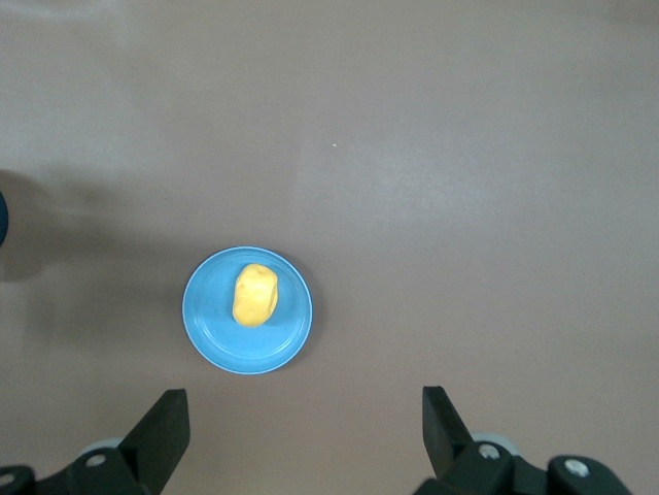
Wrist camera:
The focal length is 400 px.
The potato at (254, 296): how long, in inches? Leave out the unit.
3.5
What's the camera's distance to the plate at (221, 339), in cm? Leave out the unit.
62.3
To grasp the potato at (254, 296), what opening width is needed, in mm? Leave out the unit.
63
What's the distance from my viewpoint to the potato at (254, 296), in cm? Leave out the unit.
56.4
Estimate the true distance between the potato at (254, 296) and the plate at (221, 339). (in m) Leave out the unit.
0.114
